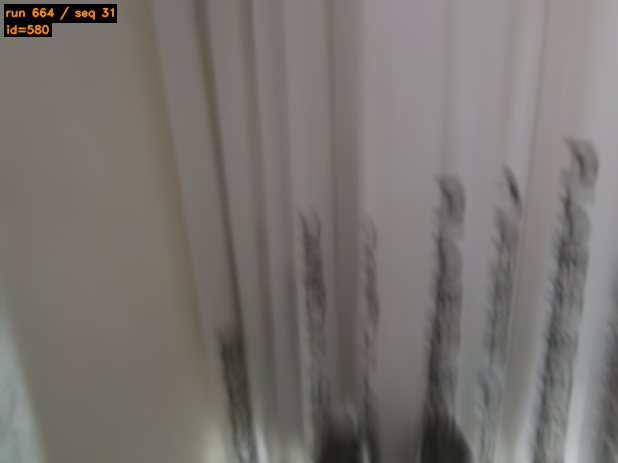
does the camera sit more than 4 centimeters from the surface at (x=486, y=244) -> yes
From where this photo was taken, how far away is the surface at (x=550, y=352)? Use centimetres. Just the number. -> 8.8
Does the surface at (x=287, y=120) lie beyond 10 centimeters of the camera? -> no
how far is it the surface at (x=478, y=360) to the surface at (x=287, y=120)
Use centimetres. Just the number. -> 4.9
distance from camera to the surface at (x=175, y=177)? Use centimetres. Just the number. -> 9.4
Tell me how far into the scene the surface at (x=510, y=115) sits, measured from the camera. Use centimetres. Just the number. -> 8.0
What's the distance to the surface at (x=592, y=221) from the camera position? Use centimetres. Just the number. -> 8.0
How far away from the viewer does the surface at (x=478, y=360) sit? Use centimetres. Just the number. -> 8.8
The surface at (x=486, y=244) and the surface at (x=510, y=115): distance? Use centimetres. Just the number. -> 2.0
